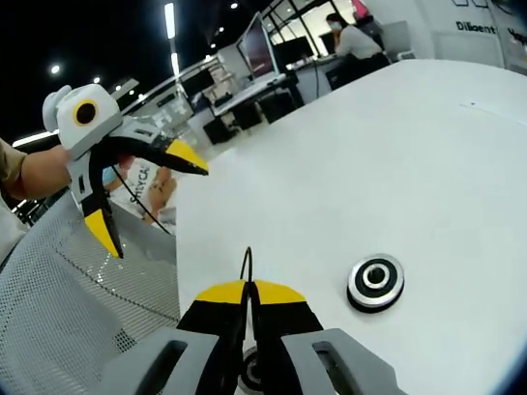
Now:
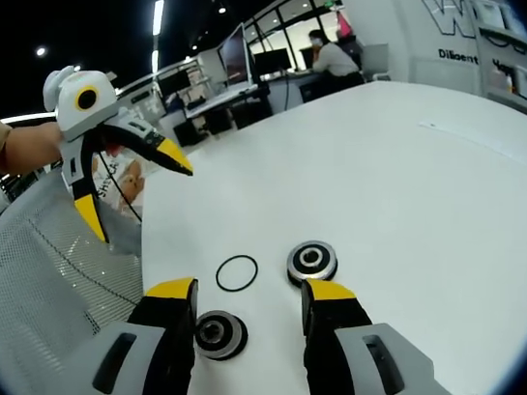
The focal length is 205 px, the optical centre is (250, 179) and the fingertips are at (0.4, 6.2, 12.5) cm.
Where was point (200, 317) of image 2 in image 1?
[247, 351]
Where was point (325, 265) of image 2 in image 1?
[392, 285]
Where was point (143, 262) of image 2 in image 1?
[178, 277]
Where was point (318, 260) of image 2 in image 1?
[385, 280]
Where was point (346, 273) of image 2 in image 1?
[410, 289]
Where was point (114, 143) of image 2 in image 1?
[124, 154]
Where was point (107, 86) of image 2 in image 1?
[106, 97]
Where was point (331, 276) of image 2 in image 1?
[396, 297]
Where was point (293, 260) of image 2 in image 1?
[355, 279]
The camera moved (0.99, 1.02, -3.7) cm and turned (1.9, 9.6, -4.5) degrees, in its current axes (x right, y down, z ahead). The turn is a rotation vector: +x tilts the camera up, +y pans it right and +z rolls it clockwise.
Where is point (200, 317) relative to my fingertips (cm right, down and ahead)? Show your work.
In image 1: (247, 351)
Lens distortion: too large to triangulate
Depth ≈ 13.3 cm
Right of the camera ≈ -3.9 cm
Down from the camera ≈ 11.0 cm
From the fingertips = (right, down, depth) - fingertips = (-3.9, 11.0, 13.3) - (0.4, 6.2, 12.5) = (-4.3, 4.8, 0.8) cm
Between the fingers? no
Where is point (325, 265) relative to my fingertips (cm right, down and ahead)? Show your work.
In image 1: (392, 285)
Lens distortion: too large to triangulate
Depth ≈ 14.4 cm
Right of the camera ≈ 5.9 cm
Down from the camera ≈ 6.8 cm
From the fingertips = (right, down, depth) - fingertips = (5.9, 6.8, 14.4) - (0.4, 6.2, 12.5) = (5.5, 0.6, 1.9) cm
Between the fingers? no
